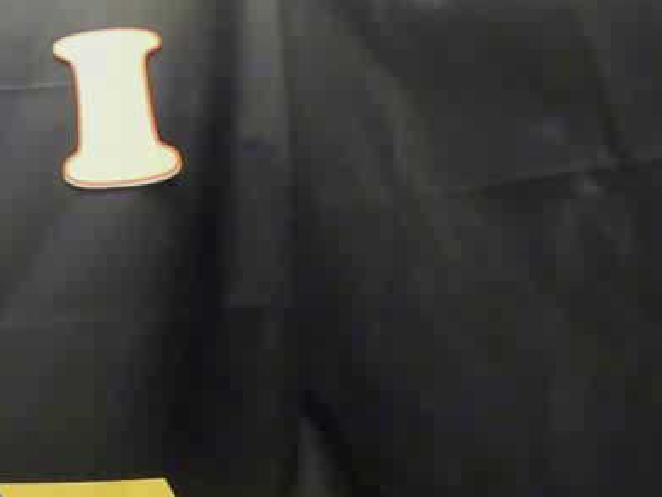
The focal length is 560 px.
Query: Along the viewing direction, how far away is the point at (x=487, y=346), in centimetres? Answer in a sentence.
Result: From the lens, the point at (x=487, y=346) is about 57.2 centimetres away.
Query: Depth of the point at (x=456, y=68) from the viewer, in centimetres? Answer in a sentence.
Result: The depth of the point at (x=456, y=68) is 62.2 centimetres.
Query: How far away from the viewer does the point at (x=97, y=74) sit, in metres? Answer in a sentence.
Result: The point at (x=97, y=74) is at a depth of 0.758 metres.
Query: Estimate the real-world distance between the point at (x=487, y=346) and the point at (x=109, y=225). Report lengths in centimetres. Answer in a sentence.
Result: A straight line from the point at (x=487, y=346) to the point at (x=109, y=225) would be 52.1 centimetres long.
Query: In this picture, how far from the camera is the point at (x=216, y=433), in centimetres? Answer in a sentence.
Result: From where the picture was taken, the point at (x=216, y=433) is about 76.9 centimetres away.
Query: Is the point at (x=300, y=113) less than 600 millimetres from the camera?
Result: Nope
